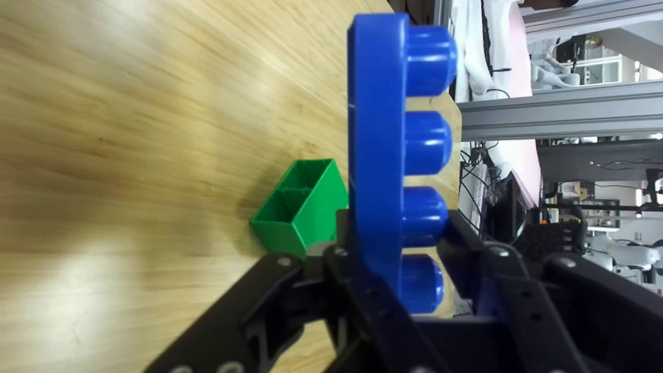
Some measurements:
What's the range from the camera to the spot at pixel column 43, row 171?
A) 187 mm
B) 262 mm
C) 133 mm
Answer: C
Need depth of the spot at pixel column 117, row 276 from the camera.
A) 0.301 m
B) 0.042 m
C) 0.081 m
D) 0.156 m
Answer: D
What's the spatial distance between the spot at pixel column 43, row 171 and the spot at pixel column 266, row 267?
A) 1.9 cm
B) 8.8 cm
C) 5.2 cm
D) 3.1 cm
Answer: B
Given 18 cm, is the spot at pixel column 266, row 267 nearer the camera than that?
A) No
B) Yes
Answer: B
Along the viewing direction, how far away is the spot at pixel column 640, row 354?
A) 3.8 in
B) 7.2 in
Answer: A
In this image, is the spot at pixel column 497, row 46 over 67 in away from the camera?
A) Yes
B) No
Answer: B
